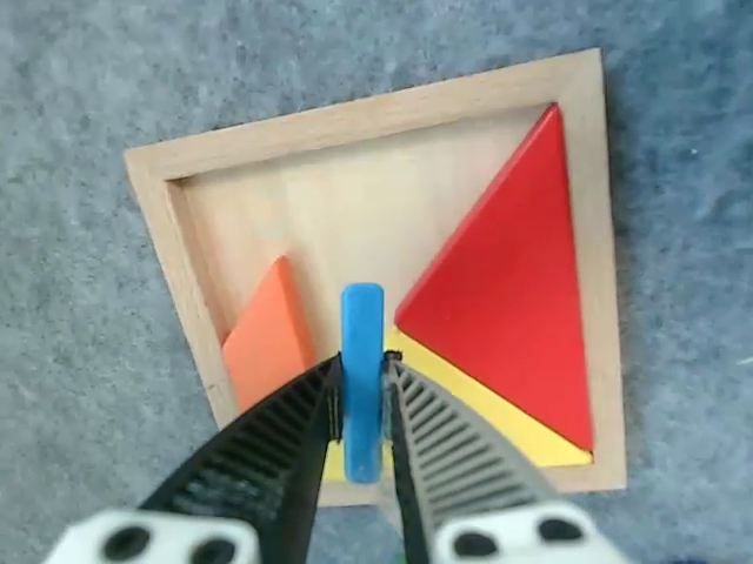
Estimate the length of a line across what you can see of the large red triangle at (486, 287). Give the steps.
Real span ≈ 4.3 cm
Edge pixels: (407, 295), (577, 278)
Apparent span = √((577 − 407)² + (295 − 278)²) = 171 px
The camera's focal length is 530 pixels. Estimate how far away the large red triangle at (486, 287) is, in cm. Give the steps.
Depth = focal length × real span / apparent span = 530 × 4.3 / 171 = 13.3 cm
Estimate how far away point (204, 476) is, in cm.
8.5
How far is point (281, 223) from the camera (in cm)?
14.9
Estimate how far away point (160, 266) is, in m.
0.16
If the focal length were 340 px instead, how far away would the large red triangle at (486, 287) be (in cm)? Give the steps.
Depth = focal length × real span / apparent span = 340 × 4.3 / 171 = 8.5 cm
